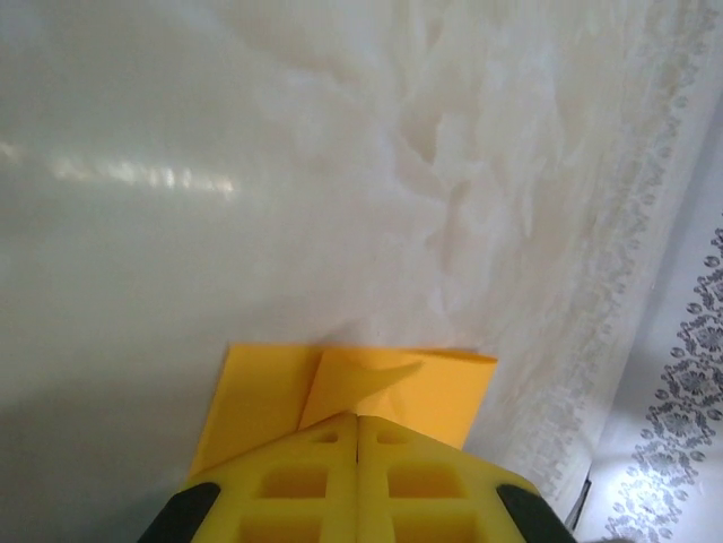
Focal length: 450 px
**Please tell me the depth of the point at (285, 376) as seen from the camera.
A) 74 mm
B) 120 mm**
A

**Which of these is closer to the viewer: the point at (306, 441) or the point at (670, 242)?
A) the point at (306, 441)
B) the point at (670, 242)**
A

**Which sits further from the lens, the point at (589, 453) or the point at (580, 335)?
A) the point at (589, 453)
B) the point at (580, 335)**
A

